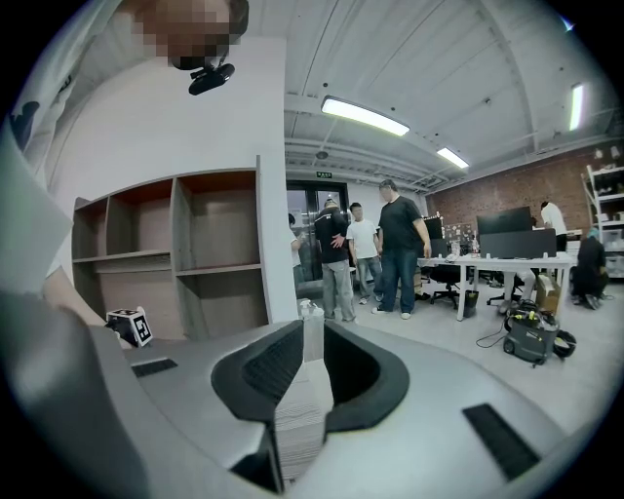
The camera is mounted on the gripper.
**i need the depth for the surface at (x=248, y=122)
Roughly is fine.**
0.49 meters

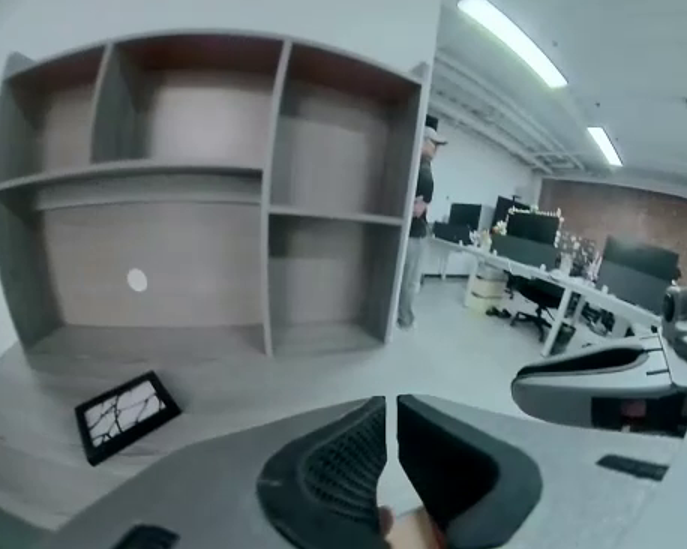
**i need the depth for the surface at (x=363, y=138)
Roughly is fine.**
0.48 meters

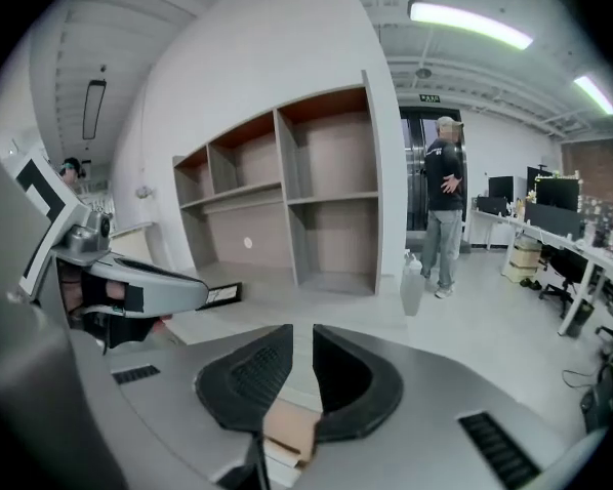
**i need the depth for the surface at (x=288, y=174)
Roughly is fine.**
0.44 meters

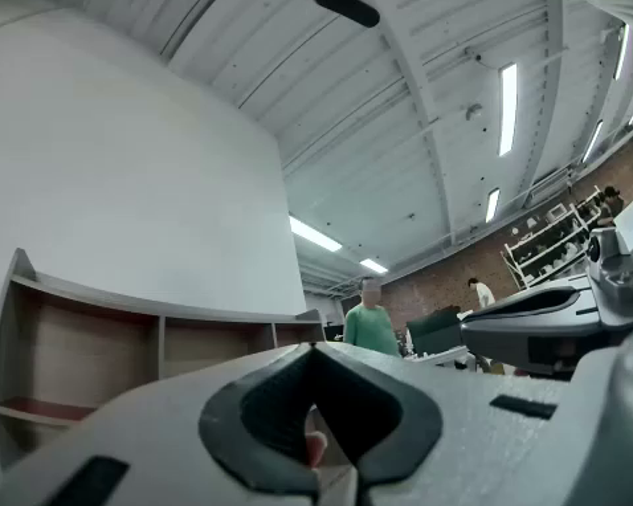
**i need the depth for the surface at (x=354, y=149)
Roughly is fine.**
1.99 meters

